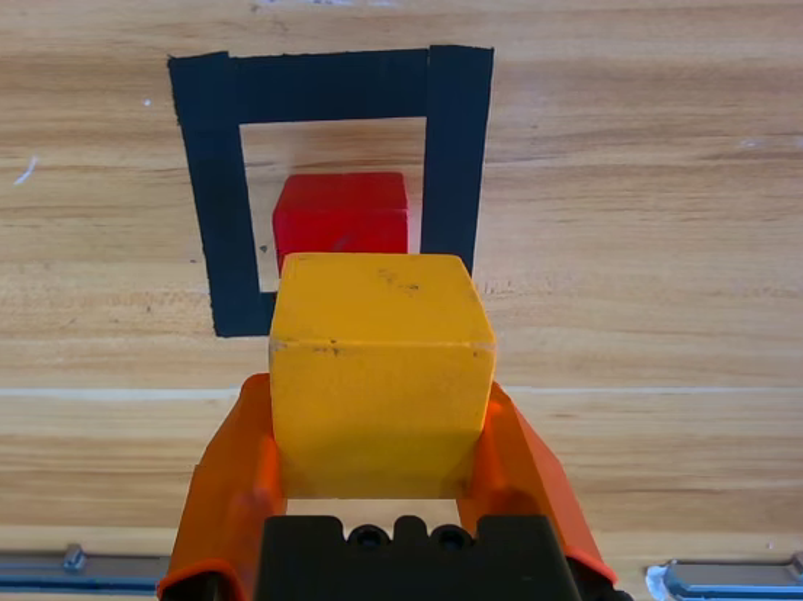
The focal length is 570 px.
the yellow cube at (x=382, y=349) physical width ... 43 millimeters.
